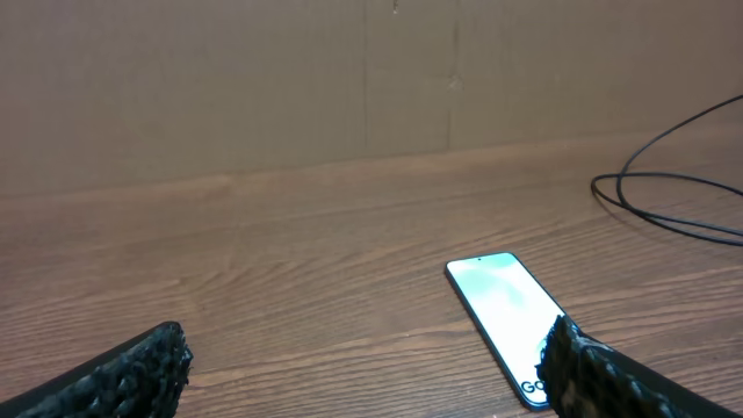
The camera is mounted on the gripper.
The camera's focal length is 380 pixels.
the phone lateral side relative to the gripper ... right
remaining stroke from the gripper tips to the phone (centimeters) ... 18.4
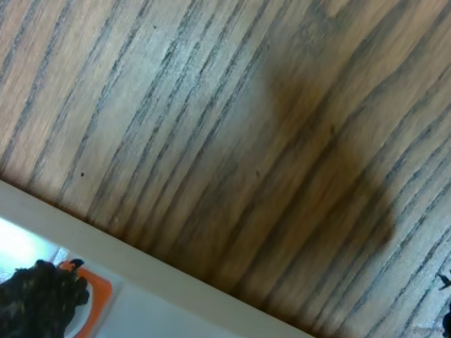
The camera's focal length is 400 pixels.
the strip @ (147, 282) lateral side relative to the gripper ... left
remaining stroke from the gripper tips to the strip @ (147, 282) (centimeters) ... 1.0
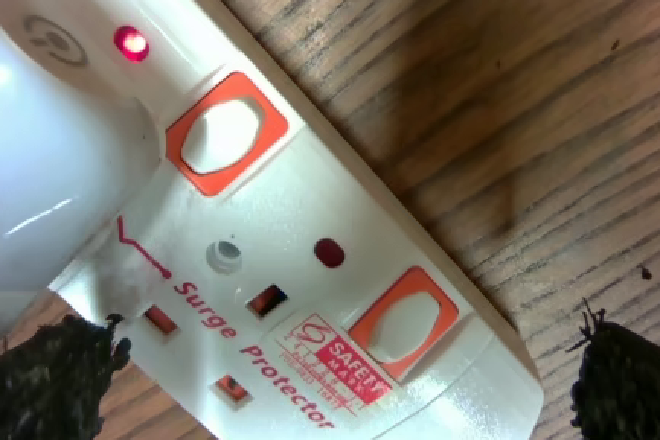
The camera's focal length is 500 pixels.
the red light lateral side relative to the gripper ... left
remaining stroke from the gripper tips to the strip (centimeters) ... 1.1
